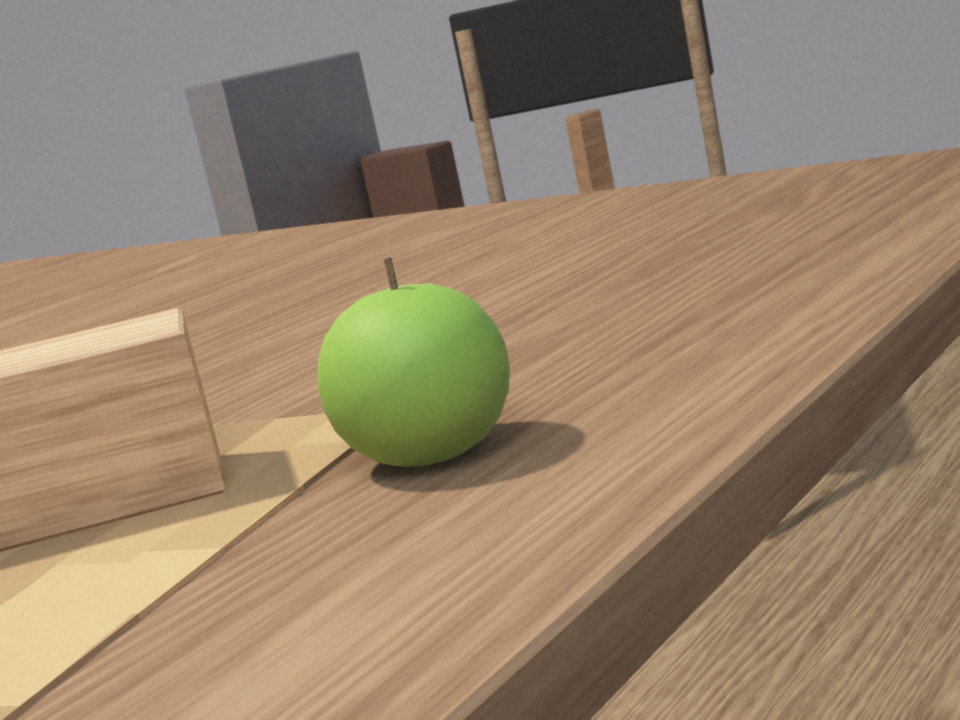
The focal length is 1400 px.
**Estimate the camera's range to the point at (429, 249). [mm]**
The point at (429, 249) sits about 887 millimeters away.

**How far is it from the point at (429, 249) over to the point at (843, 240)? [mm]**
Just about 312 millimeters.

**Measured from the camera, is the point at (492, 401) farther than the point at (813, 614)? Write 1 for yes and 0 for no.**
0

**The point at (470, 78) — depth? [mm]**
Maybe 2373 millimeters.

**How far away does the point at (140, 494) sit from the point where this was shot? [mm]**
Roughly 448 millimeters from the viewpoint.

**So how far away from us is the point at (843, 240) in this picture? [mm]**
That's 649 millimeters.

**For this image, determine the depth of the point at (226, 430). [mm]**
About 535 millimeters.

